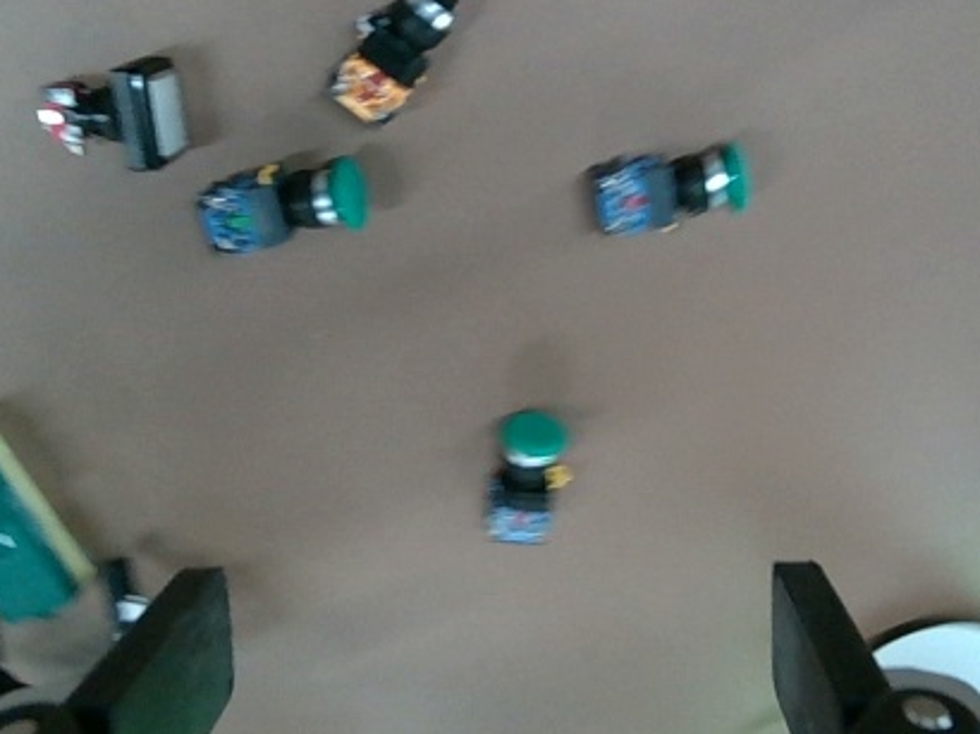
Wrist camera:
Query: how far forward must the claw go to be level with the green push buttons at pixel (529, 469)
Report lengths in mm.
Result: Approximately 365 mm
